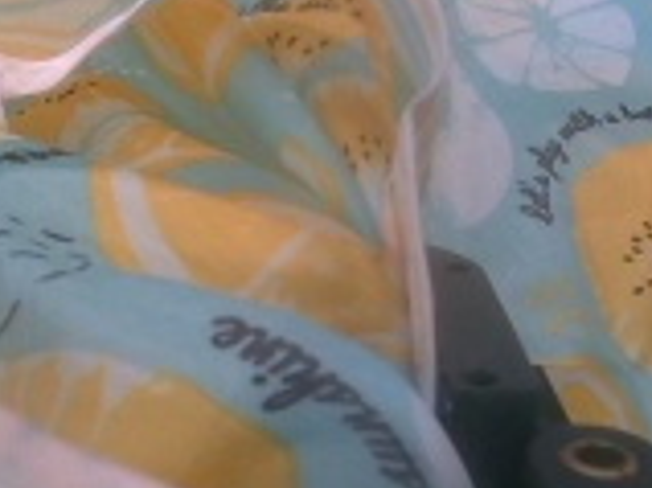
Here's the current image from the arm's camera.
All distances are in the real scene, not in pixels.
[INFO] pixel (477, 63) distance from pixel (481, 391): 12.3 cm
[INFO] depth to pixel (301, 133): 16.6 cm
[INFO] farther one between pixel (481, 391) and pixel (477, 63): Pixel (477, 63)
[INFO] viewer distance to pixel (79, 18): 18.3 cm
